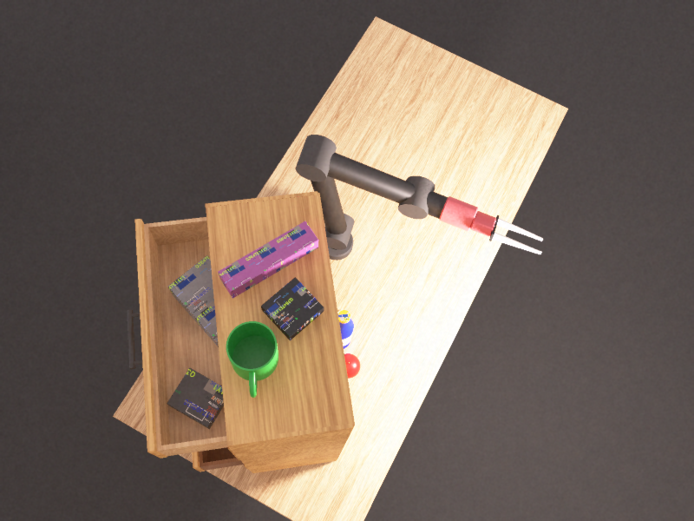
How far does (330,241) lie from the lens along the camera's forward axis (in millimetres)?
1939

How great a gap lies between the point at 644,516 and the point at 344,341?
4.747ft

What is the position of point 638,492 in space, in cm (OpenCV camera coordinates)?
(105.7, 84.0, 257.5)

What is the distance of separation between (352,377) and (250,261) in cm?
70.9

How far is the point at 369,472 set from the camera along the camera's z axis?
6.041 ft

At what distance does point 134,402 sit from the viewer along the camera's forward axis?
1869 mm

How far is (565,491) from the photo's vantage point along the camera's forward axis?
100.86 inches

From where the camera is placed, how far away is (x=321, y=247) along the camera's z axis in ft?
4.416

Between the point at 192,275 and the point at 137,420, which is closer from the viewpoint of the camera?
the point at 192,275

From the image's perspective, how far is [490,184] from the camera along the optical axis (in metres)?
2.157

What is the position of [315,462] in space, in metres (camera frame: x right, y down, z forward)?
(-0.080, 0.509, 1.796)

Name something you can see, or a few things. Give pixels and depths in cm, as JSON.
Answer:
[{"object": "box", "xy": [198, 398], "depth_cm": 133.2}, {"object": "mug", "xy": [252, 352], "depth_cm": 126.3}]

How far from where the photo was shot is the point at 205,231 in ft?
4.699

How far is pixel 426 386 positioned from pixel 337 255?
0.438 m

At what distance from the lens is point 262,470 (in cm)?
177.5

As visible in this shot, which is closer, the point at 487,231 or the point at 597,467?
the point at 487,231

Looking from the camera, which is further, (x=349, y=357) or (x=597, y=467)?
(x=597, y=467)

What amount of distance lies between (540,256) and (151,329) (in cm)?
194.9
